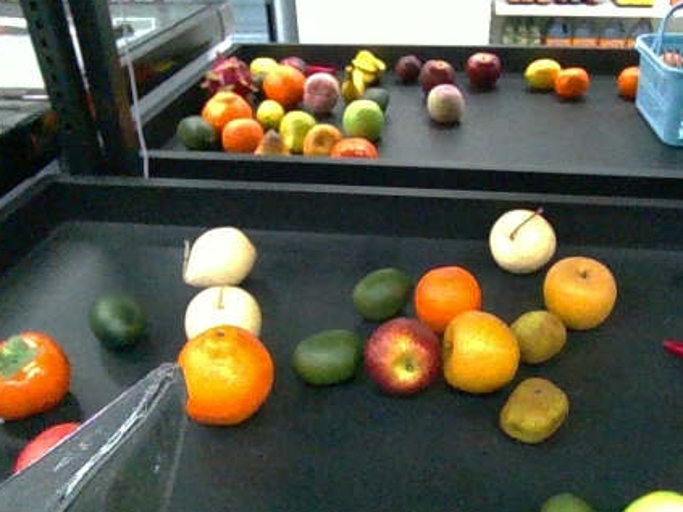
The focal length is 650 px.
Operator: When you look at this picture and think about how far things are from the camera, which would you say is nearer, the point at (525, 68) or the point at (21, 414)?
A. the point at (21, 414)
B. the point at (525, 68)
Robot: A.
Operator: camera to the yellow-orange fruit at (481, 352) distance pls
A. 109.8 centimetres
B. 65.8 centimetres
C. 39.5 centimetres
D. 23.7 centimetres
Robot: B.
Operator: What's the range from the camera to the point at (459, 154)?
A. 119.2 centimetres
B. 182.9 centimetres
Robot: A.
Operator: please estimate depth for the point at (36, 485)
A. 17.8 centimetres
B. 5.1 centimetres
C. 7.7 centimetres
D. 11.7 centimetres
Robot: C.
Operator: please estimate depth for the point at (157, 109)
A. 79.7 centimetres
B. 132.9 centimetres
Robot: B.
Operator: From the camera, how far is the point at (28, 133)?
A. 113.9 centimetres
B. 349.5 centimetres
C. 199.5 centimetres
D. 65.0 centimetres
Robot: A.
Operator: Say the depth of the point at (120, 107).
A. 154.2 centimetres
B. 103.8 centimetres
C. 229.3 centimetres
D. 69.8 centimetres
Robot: B.
